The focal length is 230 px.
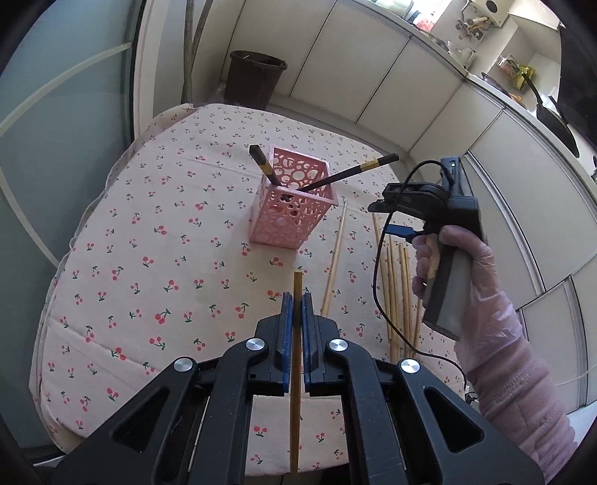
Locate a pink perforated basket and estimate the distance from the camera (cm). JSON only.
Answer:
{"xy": [294, 203], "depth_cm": 23.1}

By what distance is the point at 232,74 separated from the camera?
29.22 inches

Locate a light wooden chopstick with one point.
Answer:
(295, 373)

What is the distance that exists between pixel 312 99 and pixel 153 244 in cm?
115.4

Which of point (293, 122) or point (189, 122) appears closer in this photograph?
point (189, 122)

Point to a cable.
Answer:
(374,285)

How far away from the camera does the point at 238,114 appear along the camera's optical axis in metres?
0.448

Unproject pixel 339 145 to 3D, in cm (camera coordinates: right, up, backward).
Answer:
(10.0, 23.8, -51.7)

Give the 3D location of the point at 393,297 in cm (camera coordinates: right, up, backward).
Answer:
(14.3, -8.1, -32.0)

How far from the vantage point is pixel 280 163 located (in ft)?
0.875

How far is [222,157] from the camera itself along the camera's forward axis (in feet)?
1.159

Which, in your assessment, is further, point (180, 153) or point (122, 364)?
point (180, 153)

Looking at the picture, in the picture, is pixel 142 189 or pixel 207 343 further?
pixel 142 189

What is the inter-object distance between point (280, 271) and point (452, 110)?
1310mm

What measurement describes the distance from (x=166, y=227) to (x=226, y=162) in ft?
0.517

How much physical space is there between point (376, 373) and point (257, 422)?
186 millimetres

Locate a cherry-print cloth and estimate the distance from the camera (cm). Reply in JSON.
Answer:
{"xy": [149, 231], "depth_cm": 23.8}

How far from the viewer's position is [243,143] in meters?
0.385

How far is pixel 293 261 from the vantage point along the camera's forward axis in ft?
0.966

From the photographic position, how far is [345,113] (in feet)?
3.653

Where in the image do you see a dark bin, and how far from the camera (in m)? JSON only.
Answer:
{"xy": [257, 78], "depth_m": 0.739}

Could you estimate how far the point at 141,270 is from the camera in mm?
210
